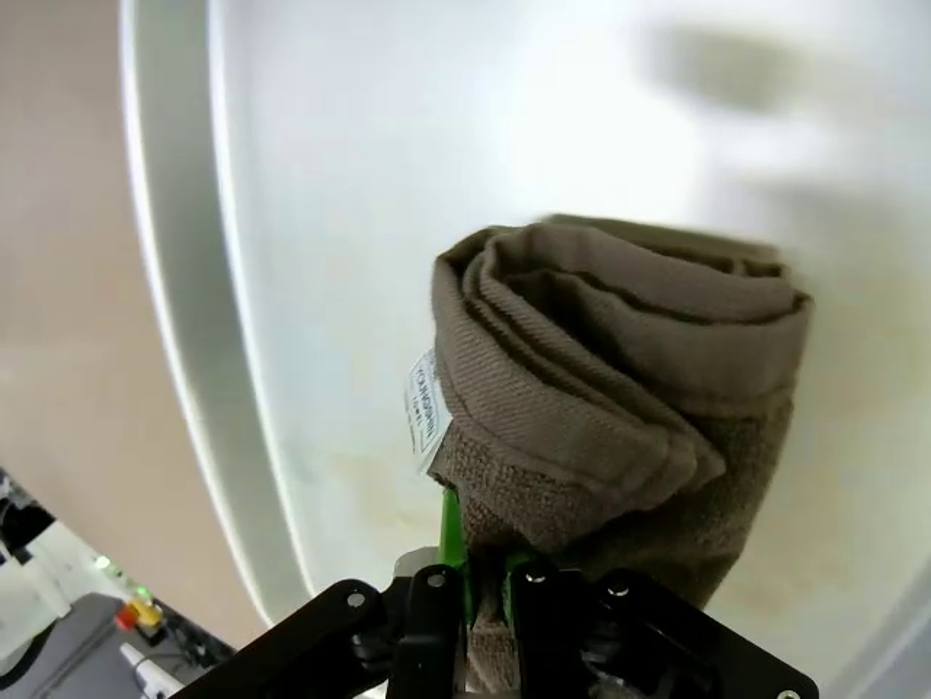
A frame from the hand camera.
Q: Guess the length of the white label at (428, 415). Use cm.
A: 2.3 centimeters
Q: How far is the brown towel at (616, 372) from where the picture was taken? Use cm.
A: 10.7 centimeters
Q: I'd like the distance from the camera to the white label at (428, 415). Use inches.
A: 4.9 inches
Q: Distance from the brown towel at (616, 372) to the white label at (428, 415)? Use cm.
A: 4.5 centimeters
